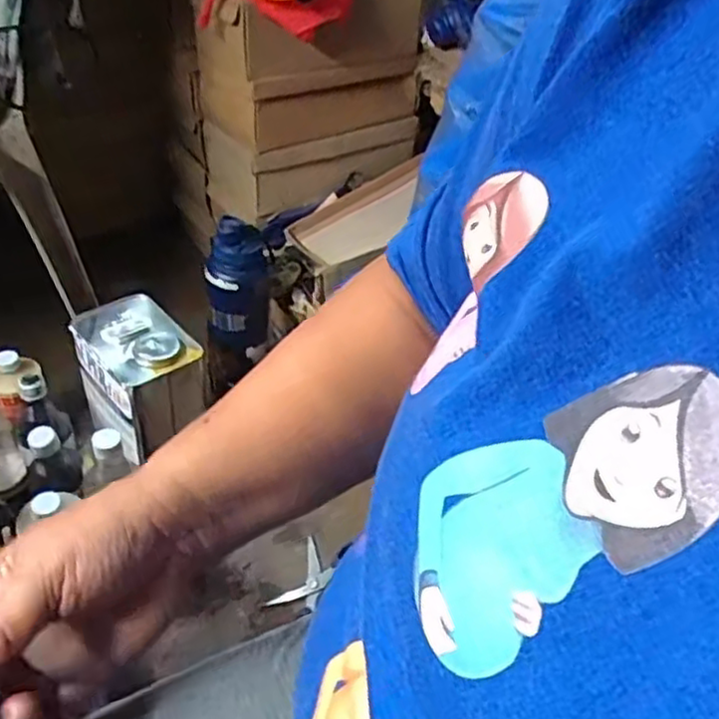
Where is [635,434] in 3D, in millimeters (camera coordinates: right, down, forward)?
(64, 18, 166)

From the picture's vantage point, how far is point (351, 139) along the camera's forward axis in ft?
3.787

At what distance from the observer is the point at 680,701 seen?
0.455ft

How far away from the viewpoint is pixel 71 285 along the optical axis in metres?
1.074

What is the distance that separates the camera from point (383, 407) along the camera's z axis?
343 millimetres

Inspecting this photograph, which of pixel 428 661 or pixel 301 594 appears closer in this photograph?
pixel 428 661

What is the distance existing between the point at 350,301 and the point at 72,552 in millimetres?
178

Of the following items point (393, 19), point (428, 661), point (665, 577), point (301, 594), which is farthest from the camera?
point (393, 19)

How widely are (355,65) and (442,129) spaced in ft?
0.930

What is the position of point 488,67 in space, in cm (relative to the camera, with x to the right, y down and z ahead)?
(14.6, -33.2, 81.2)

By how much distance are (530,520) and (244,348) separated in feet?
2.885

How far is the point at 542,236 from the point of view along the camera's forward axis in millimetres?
203

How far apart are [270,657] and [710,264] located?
0.925 feet

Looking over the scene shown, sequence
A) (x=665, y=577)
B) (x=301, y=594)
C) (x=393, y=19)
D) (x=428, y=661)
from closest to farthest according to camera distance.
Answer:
(x=665, y=577)
(x=428, y=661)
(x=301, y=594)
(x=393, y=19)

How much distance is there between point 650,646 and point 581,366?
6.7cm

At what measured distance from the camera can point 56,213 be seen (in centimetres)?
99.4

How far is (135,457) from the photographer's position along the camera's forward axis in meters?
0.849

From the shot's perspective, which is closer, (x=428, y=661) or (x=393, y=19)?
(x=428, y=661)

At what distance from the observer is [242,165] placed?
116.5 centimetres

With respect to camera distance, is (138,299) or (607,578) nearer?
(607,578)

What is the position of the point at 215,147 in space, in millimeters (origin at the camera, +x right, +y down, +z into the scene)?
(-237, -346, 1143)

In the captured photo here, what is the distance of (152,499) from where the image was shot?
31.7cm

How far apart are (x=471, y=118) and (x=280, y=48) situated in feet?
1.068
